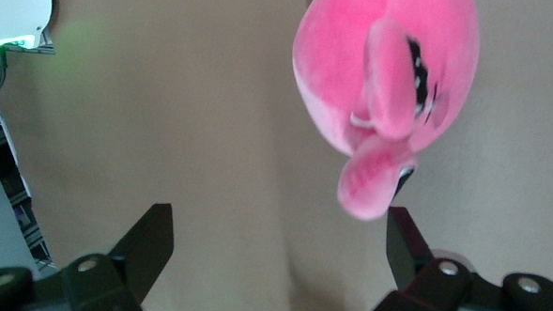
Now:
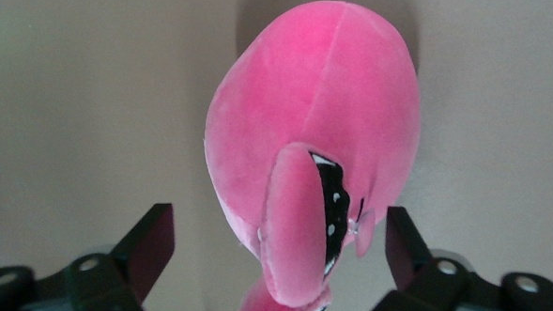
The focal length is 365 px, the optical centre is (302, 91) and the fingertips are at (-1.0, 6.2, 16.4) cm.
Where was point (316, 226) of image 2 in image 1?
[408, 70]
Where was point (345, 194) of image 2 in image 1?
[424, 65]
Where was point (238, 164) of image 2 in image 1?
[329, 64]
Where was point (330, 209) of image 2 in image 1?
[415, 67]
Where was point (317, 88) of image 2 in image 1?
out of view
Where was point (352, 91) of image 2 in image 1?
out of view
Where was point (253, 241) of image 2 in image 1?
[347, 128]
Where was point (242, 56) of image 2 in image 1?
out of view
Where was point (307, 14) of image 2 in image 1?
out of view
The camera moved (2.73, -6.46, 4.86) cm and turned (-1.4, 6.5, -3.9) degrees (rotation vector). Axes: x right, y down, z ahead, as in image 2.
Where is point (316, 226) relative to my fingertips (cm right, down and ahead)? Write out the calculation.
Same point in image 1: (408, 70)
Lens distortion: small
Corrected for the turn = (408, 70) rotated by (1.4, -6.5, 3.9) degrees = (366, 67)
Parallax in y = 67 − 226 = -159 px
Pixels from centre = 67 − 91 = -24 px
Depth = (focal length × move down − pixels from centre × move ahead) / parallax = (365 × (-6.46) − (-24) × 4.86) / (-159) = (-2357.9 − (-116.64)) / (-159) = -2241.26 / (-159) = 14.1 cm
Right of the camera = (x − centre x) × depth / focal length = (316 − 302) × 14.1 / 365 = 0.5 cm
Down from the camera = (y − centre y) × depth / focal length = (226 − 91) × 14.1 / 365 = 5.2 cm
From the fingertips = (right, down, depth) − fingertips = (0.5, 5.2, 14.1) − (-1.0, 6.2, 16.4) = (1.5, -1.0, -2.3) cm
Between the fingers? maybe
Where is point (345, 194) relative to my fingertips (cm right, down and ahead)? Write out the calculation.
Same point in image 1: (424, 65)
Lens distortion: small
Corrected for the turn = (424, 65) rotated by (1.4, -6.5, 3.9) degrees = (381, 64)
Parallax in y = 64 − 194 = -130 px
Pixels from centre = 64 − 91 = -27 px
Depth = (focal length × move down − pixels from centre × move ahead) / parallax = (365 × (-6.46) − (-27) × 4.86) / (-130) = (-2357.9 − (-131.22)) / (-130) = -2226.68 / (-130) = 17.1 cm
Right of the camera = (x − centre x) × depth / focal length = (345 − 302) × 17.1 / 365 = 2.0 cm
Down from the camera = (y − centre y) × depth / focal length = (194 − 91) × 17.1 / 365 = 4.8 cm
From the fingertips = (right, down, depth) − fingertips = (2.0, 4.8, 17.1) − (-1.0, 6.2, 16.4) = (3.0, -1.4, 0.7) cm
Between the fingers? maybe
